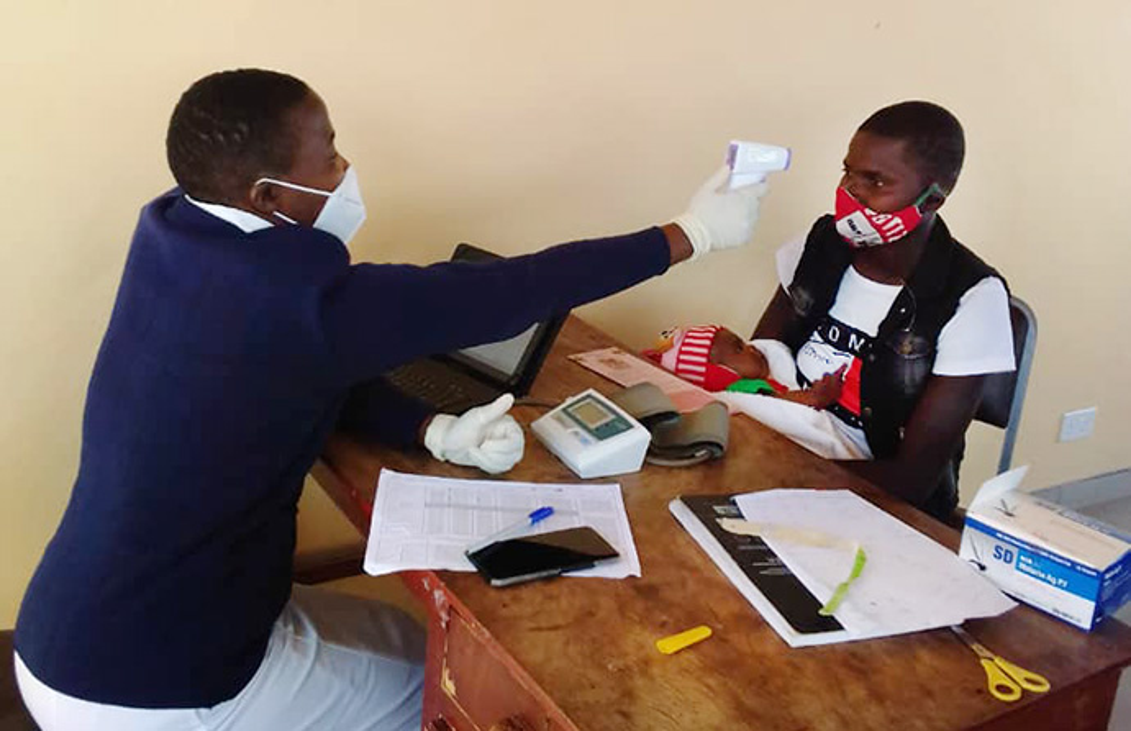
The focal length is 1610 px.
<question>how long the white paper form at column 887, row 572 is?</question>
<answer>Roughly 28 cm.</answer>
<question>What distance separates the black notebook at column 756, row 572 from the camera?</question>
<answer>Roughly 156 cm.</answer>
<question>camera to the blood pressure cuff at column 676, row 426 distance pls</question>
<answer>Roughly 182 cm.</answer>
